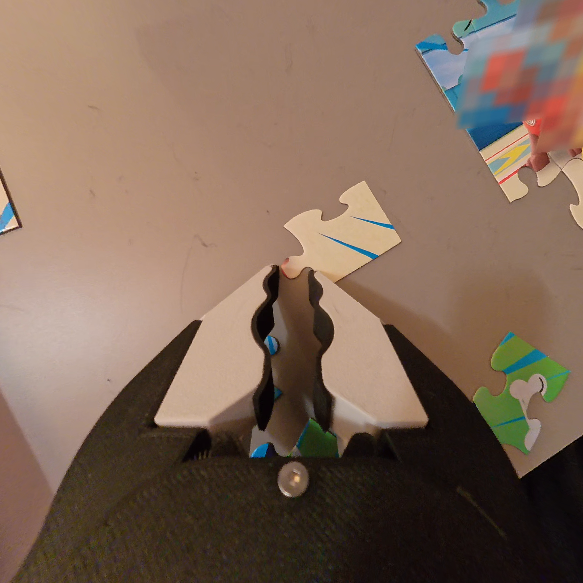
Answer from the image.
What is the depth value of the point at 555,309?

The point at 555,309 has a depth from the camera of 6 in.

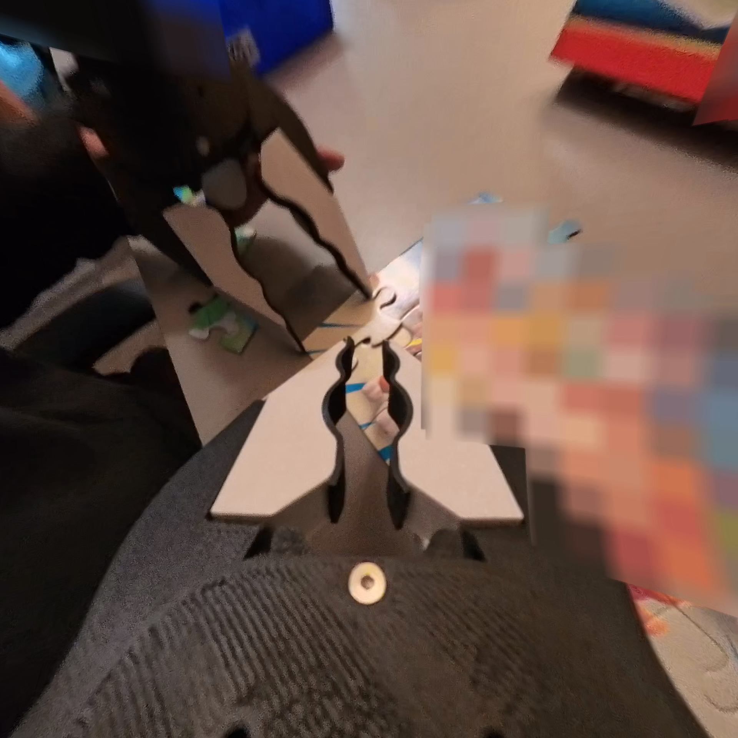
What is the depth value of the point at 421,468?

The point at 421,468 has a depth from the camera of 3 in.

